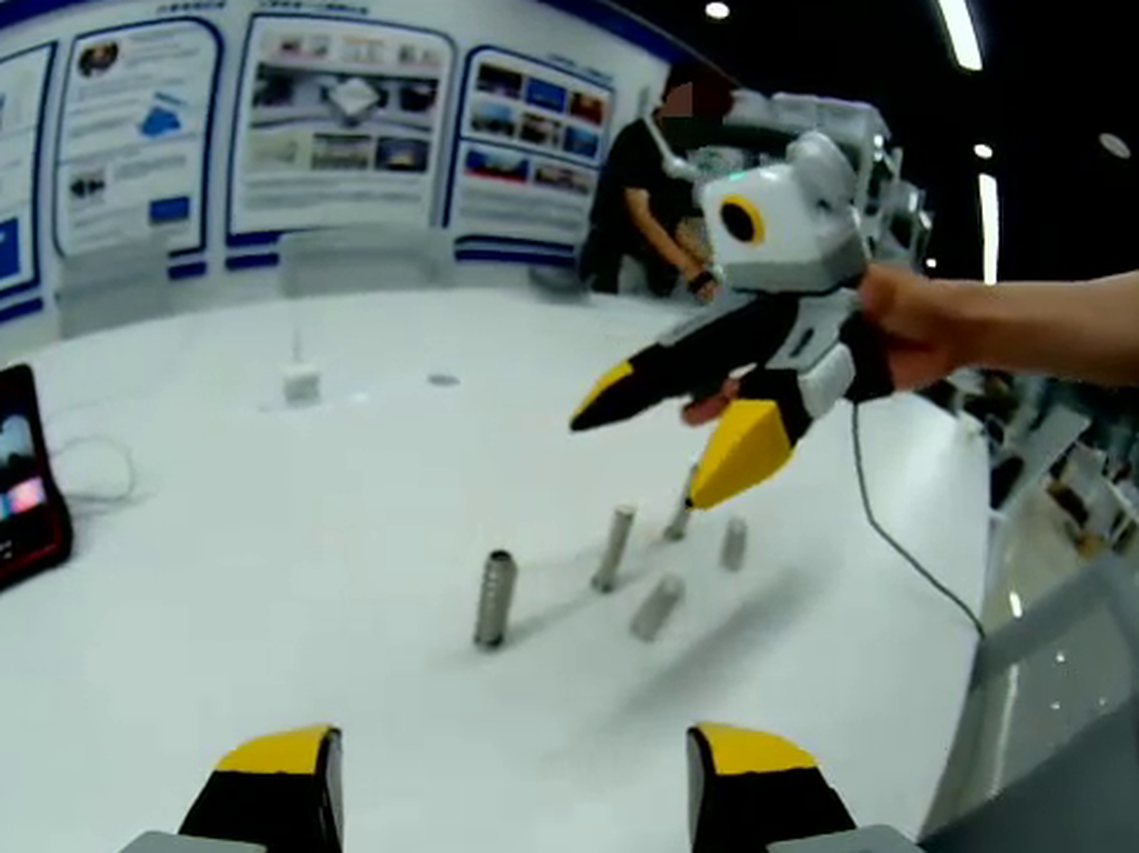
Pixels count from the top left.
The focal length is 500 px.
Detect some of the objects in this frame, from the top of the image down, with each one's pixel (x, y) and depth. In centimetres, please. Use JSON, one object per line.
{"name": "blue white poster board", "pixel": [340, 122], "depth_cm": 152.9}
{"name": "blue white poster board", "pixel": [529, 155], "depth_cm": 207.3}
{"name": "gray chair", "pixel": [340, 260], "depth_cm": 94.5}
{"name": "gray chair", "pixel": [553, 283], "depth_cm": 107.3}
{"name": "metal cylinder", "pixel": [735, 538], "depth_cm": 33.9}
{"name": "metal cylinder", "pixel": [499, 578], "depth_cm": 22.1}
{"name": "metal cylinder", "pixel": [604, 578], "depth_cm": 29.0}
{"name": "metal cylinder", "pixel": [653, 613], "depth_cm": 26.9}

